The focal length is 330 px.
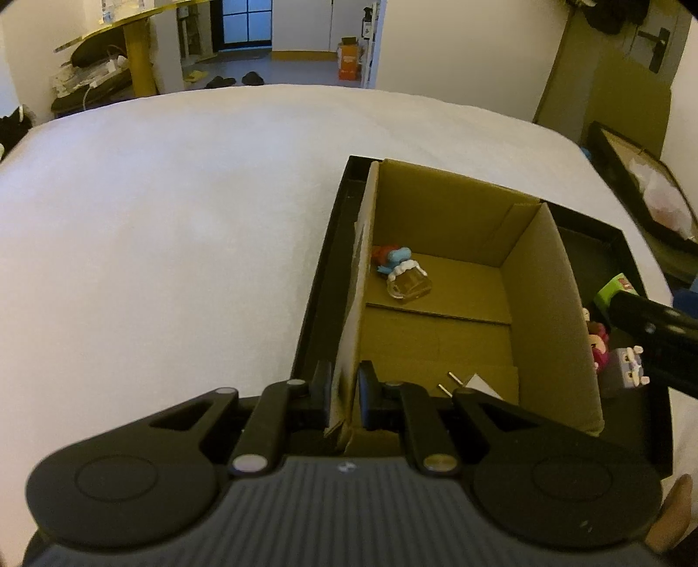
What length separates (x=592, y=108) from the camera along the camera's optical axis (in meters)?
0.565

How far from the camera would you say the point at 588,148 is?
59.7 centimetres

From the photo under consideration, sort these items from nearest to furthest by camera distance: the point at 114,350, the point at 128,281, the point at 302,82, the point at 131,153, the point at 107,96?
the point at 114,350
the point at 128,281
the point at 131,153
the point at 107,96
the point at 302,82

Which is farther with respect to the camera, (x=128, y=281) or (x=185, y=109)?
(x=185, y=109)

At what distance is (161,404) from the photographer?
0.205 m

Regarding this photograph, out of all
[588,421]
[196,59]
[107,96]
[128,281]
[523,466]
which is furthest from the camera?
[196,59]

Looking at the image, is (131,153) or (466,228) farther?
(131,153)

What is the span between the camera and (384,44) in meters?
1.158

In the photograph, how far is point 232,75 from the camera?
1838 mm

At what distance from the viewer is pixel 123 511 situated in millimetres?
37

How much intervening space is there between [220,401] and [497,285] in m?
0.271

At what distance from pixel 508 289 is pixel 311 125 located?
38.1 cm

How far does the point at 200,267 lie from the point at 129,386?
128 millimetres

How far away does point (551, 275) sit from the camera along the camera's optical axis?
21.2 centimetres

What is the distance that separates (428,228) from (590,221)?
0.271 metres

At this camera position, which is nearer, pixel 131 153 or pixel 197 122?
pixel 131 153

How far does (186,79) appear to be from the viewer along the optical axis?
1.747m

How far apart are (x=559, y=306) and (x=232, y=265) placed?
0.902 feet

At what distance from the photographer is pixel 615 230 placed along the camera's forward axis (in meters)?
0.336

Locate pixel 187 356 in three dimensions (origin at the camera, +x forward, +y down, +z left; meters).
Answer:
(0.231, 0.051, 0.125)

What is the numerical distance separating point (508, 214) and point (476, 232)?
0.034 metres

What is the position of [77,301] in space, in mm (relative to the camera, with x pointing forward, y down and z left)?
(247, 10, 272)

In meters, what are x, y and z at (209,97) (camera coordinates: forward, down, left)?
(0.544, -0.404, 0.284)
